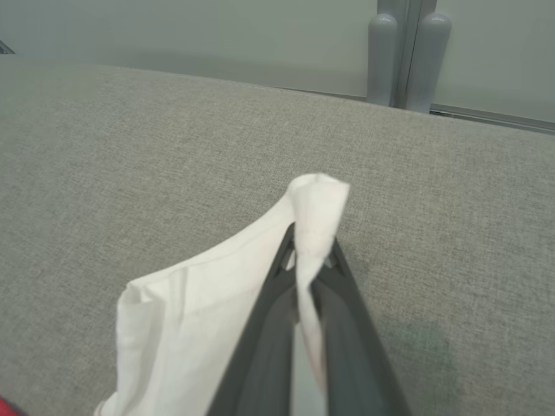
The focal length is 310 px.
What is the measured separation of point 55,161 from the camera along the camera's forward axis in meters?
0.244

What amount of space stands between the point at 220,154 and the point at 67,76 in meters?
0.196

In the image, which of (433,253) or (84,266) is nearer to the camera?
(433,253)

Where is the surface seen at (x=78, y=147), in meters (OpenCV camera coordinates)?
(-0.153, -0.046, 0.246)

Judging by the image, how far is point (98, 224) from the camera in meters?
0.206

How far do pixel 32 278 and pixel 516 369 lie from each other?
266 mm

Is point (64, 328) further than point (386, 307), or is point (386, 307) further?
point (64, 328)

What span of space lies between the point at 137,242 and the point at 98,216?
0.039 metres

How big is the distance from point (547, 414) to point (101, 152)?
300mm

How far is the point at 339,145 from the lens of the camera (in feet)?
0.661

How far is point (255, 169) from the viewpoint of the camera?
8.06 inches

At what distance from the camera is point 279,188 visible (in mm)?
194

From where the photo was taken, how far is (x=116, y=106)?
0.865ft

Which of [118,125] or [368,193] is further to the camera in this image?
[118,125]

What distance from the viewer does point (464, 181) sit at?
0.571 feet

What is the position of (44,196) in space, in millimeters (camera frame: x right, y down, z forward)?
(-165, -8, 228)

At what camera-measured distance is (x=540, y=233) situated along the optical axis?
153 mm
